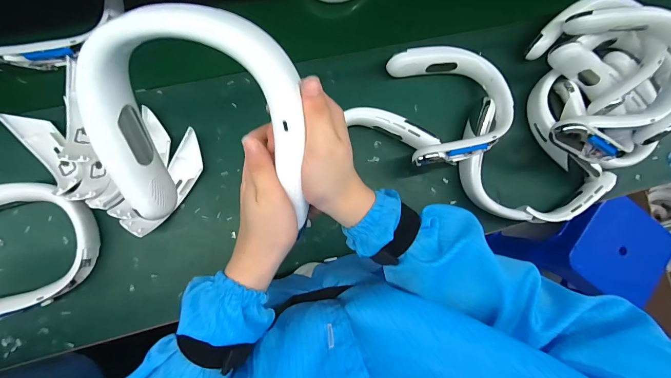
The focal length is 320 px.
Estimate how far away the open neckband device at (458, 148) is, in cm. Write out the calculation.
Edges: (389, 74), (502, 74)
Physical size ≈ 19.7 cm
Size in the image = 502 - 389 = 113 px
Depth = focal length · physical size / size in the image = 320 · 19.7 / 113 = 55.8 cm
